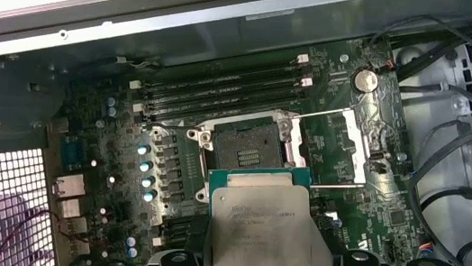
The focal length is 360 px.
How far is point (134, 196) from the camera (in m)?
0.318
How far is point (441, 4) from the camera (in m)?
0.254
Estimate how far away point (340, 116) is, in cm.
31.9
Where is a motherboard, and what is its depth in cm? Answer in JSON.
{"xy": [140, 135], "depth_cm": 32.2}
